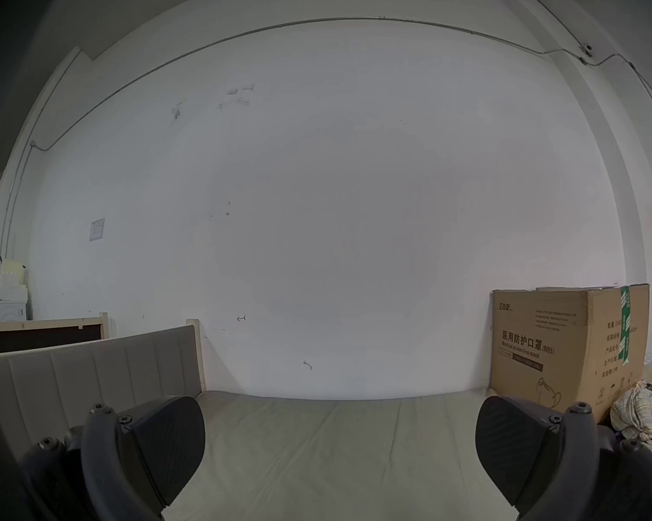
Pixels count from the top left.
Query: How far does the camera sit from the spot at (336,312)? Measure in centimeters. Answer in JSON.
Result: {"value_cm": 111.3}
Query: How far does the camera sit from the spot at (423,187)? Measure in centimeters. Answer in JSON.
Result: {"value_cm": 113.3}
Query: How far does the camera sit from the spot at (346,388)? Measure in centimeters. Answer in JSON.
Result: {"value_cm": 105.8}
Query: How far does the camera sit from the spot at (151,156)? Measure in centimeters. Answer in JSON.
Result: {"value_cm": 139.0}
